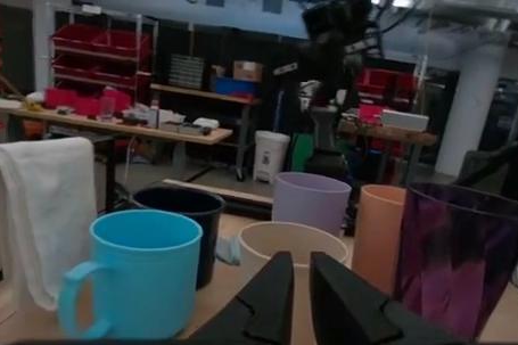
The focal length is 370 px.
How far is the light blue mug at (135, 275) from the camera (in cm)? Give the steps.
Physical size: about 9.3 cm
Edges: (73, 269), (194, 282)
Apparent size = sqrt((194 - 73)^2 + (282 - 269)^2) = 122 px
Distance = focal length * physical size / apparent size = 370 * 9.3 / 122 = 28.2 cm
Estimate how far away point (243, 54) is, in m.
5.252
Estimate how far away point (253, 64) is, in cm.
520.2
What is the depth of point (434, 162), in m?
5.455
